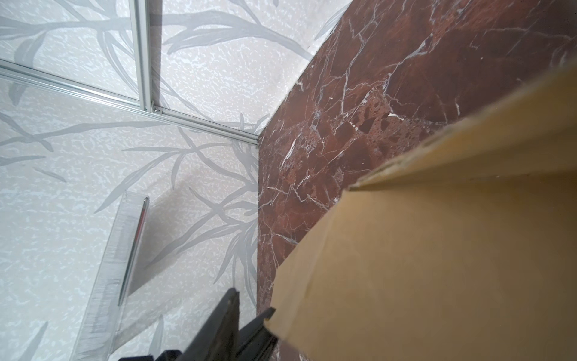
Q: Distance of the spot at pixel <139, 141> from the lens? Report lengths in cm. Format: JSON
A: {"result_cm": 66.5}
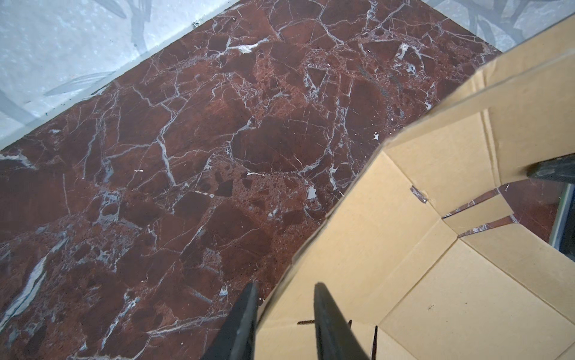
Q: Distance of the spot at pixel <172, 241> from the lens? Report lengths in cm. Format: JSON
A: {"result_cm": 27.0}
